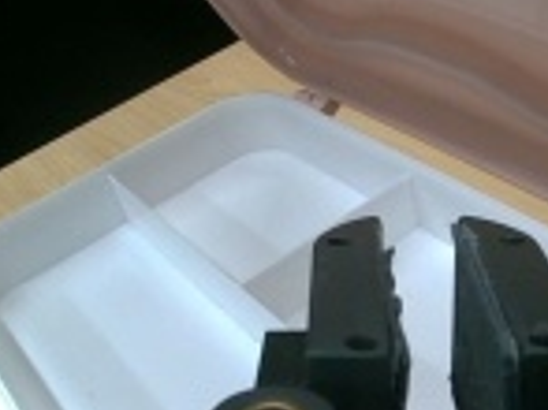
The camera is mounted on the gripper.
distance camera to the spot at pixel [195, 270] ... 29.5 centimeters.
the spot at pixel [285, 225]/the spot at pixel [16, 180] farther from lens ... The spot at pixel [16, 180].
est. distance the spot at pixel [285, 225] to the spot at pixel [188, 393] ... 8.3 centimeters.
the spot at pixel [188, 393] camera distance ... 26.4 centimeters.
viewer distance to the spot at pixel [65, 244] ... 33.6 centimeters.
distance camera to the spot at pixel [404, 266] ... 28.1 centimeters.
viewer distance to the spot at pixel [445, 262] ... 27.8 centimeters.
